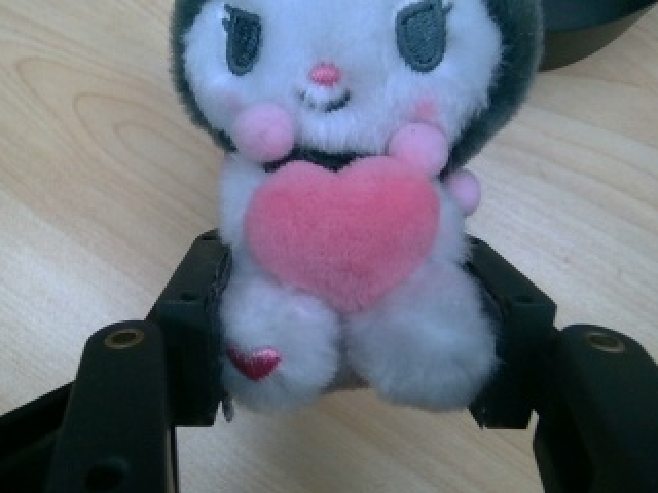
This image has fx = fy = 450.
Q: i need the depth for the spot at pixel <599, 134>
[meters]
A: About 0.184 m.
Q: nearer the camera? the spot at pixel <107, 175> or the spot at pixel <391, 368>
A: It looks like the spot at pixel <391, 368> is nearer.
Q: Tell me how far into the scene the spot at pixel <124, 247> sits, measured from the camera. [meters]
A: Approximately 0.166 m.
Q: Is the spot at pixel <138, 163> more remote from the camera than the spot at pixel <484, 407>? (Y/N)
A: Y
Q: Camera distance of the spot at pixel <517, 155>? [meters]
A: Estimated at 0.180 m.
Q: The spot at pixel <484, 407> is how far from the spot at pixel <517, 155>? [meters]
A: Looks like 0.129 m.
